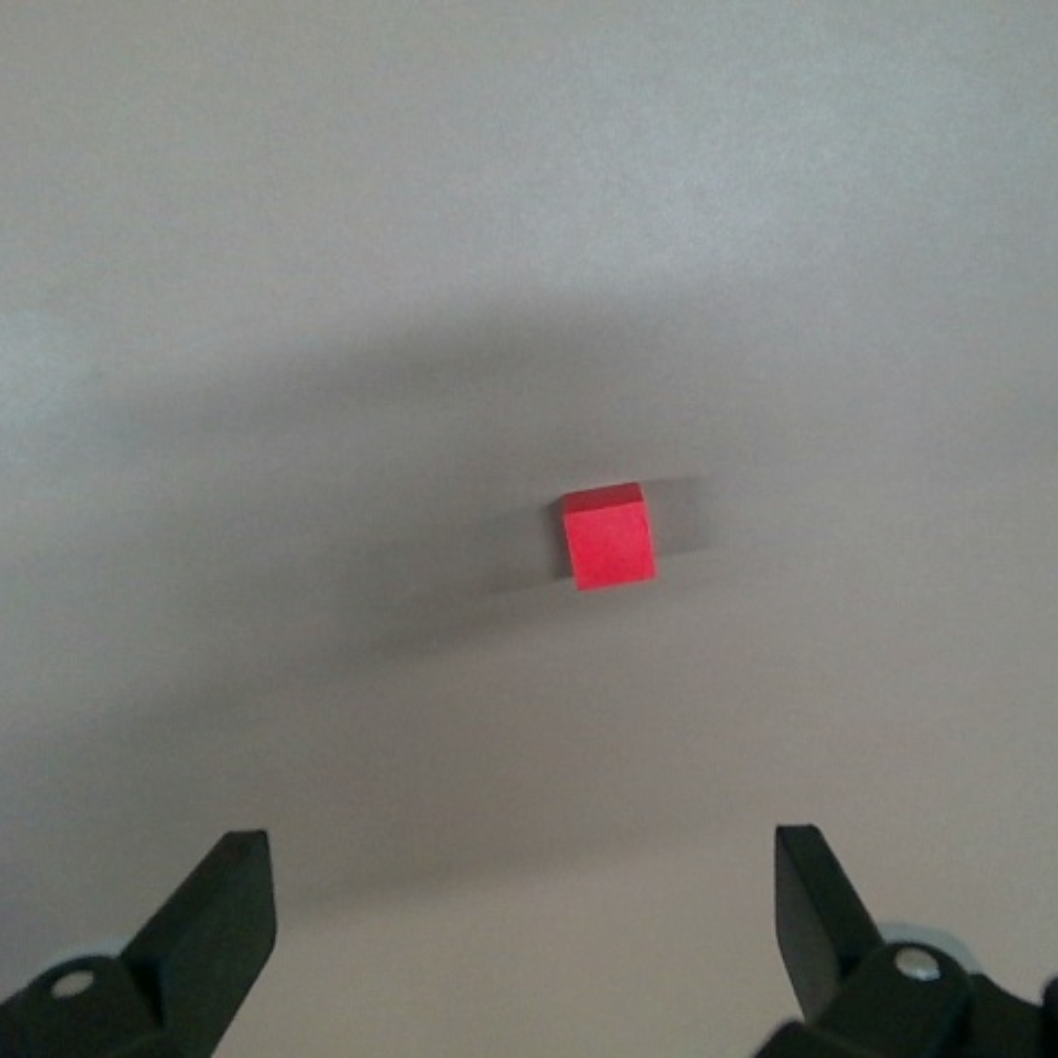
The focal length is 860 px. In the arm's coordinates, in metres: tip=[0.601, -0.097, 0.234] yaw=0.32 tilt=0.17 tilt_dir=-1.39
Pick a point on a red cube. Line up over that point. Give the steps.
Red cube: pixel (605, 519)
Where the gripper would land: (562, 536)
Error right in the image ≈ 0.018 m
Error up in the image ≈ 0.008 m
Image right, in the arm's axes = (cos(yaw), sin(yaw)) = (cos(0.32), sin(0.32)) = (0.949, 0.315)
Image up, in the arm's axes = (-sin(yaw), cos(yaw)) = (-0.315, 0.949)
Move = error right × image right + error up × image up = 0.018 × (0.949, 0.315) + 0.008 × (-0.315, 0.949) = (0.015, 0.013) m
New position = tip + move = (0.601, -0.097) + (0.015, 0.013) = (0.616, -0.084) m
Distance to move = √(0.015² + 0.013²) = 0.01985 m
Already lined up (within 0.02 m)? 0.01985 < 0.02, so yes
